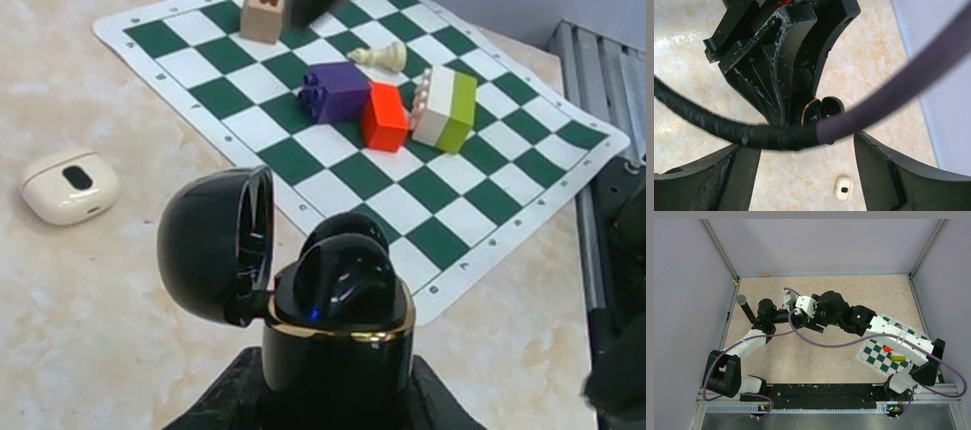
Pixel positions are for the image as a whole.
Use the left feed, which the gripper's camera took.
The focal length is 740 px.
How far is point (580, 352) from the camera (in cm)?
49.6
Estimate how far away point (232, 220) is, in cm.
10.2
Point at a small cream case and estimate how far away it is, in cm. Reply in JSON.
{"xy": [69, 186], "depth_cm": 41.9}
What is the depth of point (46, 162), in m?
0.425
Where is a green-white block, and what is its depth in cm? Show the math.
Position in the image: (444, 108)
Edge pixels: (415, 102), (474, 117)
Span in pixels = √((474 - 415)² + (117 - 102)²) = 61 px
Actual span ≈ 4.8 cm
Depth = focal length × actual span / span in pixels = 740 × 4.8 / 61 = 58.2 cm
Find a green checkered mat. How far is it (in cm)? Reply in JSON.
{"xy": [483, 202], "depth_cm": 55.7}
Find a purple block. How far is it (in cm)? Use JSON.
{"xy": [333, 91], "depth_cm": 53.4}
